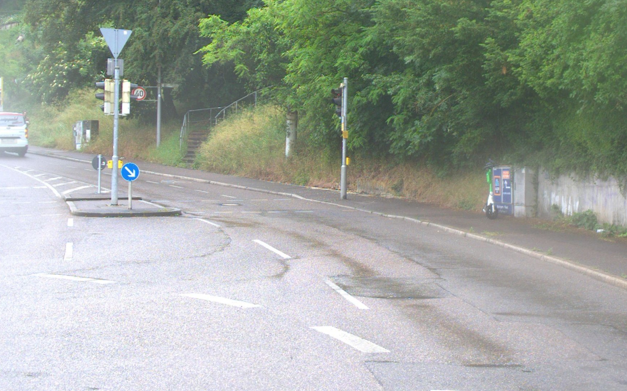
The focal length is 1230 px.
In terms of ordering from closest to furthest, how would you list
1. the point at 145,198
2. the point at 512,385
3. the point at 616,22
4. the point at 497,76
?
the point at 512,385, the point at 616,22, the point at 497,76, the point at 145,198

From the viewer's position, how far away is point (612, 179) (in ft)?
75.5

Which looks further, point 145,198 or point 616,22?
point 145,198

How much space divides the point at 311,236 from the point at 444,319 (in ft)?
34.7

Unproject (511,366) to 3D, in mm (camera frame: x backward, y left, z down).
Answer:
(-9937, -1594, 1370)

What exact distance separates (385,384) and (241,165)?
1427 inches

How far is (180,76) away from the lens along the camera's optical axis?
51.6 meters

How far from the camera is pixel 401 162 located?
35903 millimetres

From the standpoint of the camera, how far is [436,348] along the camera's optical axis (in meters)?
10.5

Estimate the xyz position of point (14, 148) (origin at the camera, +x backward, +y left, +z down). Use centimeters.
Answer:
(-5347, 1291, -201)

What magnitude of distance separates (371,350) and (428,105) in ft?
68.8

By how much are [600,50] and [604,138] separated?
3.90 metres

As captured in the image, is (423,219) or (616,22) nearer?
(616,22)

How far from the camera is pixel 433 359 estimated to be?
997 cm

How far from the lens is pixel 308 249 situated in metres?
20.2

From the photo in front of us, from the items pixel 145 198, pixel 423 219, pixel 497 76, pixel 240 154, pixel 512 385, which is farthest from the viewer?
pixel 240 154

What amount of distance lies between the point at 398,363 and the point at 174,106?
156 feet

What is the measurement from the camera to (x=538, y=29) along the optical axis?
22.2 meters

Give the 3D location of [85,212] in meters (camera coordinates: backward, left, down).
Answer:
(-27.99, 5.15, 0.38)

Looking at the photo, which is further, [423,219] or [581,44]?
[423,219]

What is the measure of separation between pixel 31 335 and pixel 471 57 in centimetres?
1610

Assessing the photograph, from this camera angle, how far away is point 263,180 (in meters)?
40.8

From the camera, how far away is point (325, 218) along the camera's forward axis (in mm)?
28335
